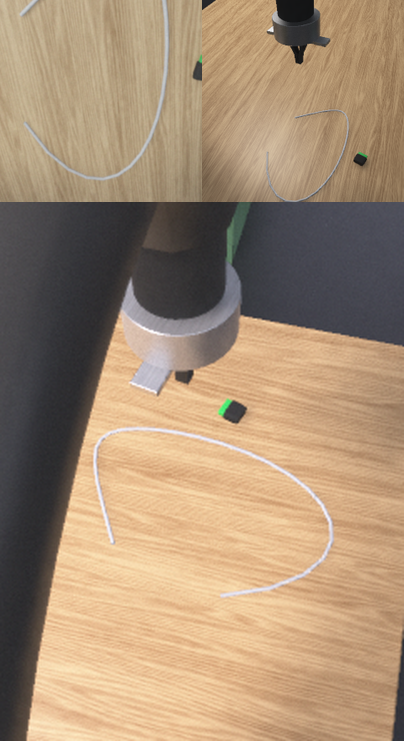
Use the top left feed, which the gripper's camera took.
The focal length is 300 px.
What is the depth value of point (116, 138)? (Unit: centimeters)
39.3 cm
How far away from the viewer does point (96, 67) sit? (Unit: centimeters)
35.6 cm
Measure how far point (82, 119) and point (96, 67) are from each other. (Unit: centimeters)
7.0 cm
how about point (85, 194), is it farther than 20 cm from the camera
Yes
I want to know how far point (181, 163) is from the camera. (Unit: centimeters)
41.1 cm
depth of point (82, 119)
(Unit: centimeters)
38.1 cm
